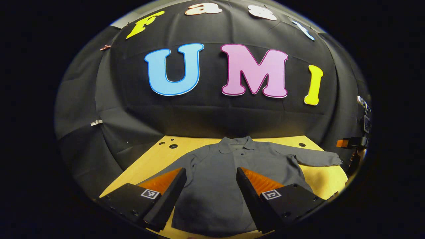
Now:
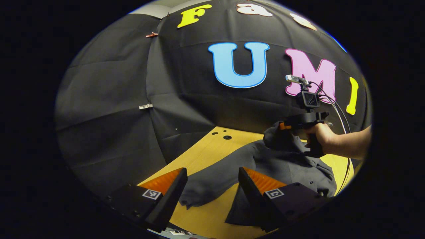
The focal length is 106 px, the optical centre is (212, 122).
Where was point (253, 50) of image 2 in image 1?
[185, 54]
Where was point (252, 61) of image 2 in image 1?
[185, 65]
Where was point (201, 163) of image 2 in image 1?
[144, 175]
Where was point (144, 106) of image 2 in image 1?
[95, 123]
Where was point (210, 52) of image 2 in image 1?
[146, 62]
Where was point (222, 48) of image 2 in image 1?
[156, 56]
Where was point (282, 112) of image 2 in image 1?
[223, 114]
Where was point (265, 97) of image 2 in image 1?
[201, 101]
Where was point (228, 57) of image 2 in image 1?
[161, 65]
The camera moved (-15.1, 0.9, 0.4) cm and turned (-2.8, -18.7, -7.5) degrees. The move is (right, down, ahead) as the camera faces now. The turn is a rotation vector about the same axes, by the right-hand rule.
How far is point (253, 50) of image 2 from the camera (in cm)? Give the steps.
In image 1: (185, 54)
Lens distortion: too large to triangulate
Depth by eye ~ 40.0 cm
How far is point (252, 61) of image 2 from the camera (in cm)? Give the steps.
In image 1: (185, 65)
Lens distortion: too large to triangulate
Depth by eye ~ 43.3 cm
